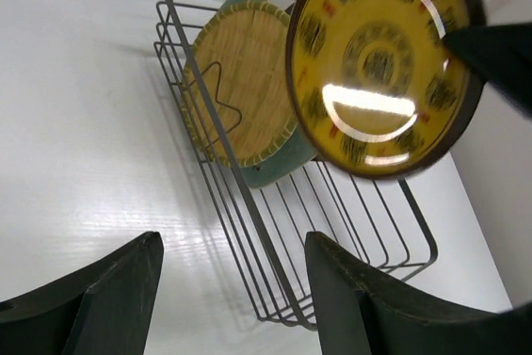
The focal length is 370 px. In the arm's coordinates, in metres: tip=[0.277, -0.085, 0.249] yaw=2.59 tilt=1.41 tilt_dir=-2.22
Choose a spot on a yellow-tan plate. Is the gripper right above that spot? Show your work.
Yellow-tan plate: at (239, 80)
Spot straight below the gripper: (106, 323)
Gap right in the picture ≈ 0.077 m
Gap up in the picture ≈ 0.245 m
Picture right, in the arm's axes = (cos(yaw), sin(yaw)) = (cos(2.59), sin(2.59)) = (-0.852, 0.524)
Picture up, in the arm's axes = (-sin(yaw), cos(yaw)) = (-0.524, -0.852)
Move = gap right × picture right + gap up × picture up = 0.077 × (-0.852, 0.524) + 0.245 × (-0.524, -0.852) = (-0.194, -0.168) m
New position = tip + move = (0.277, -0.085) + (-0.194, -0.168) = (0.083, -0.253) m
Distance to move = √((-0.194)² + (-0.168)²) = 0.257 m
Lined up (within 0.02 m)? 0.257 ≥ 0.02, so no
